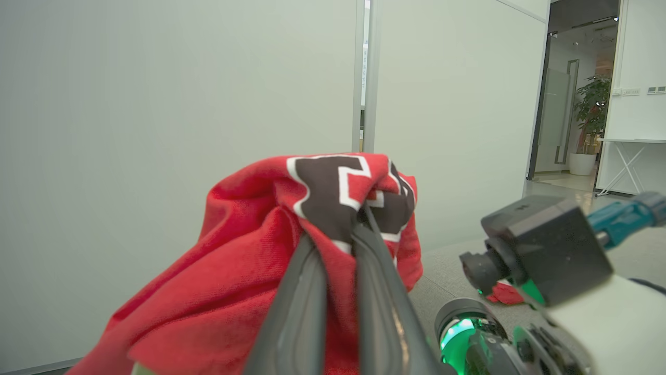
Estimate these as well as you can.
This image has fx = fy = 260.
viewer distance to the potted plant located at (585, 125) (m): 3.810
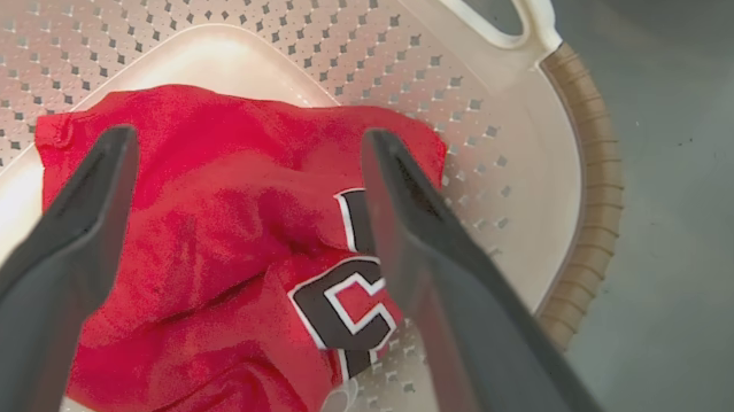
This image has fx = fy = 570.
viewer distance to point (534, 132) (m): 0.242
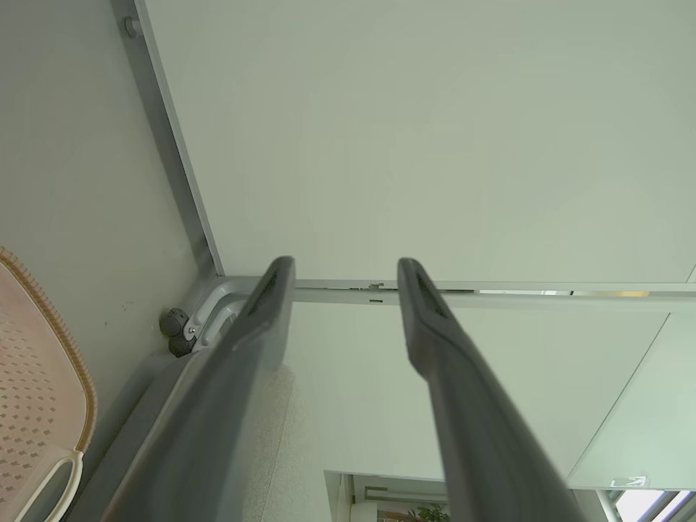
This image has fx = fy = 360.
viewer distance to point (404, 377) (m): 1.112
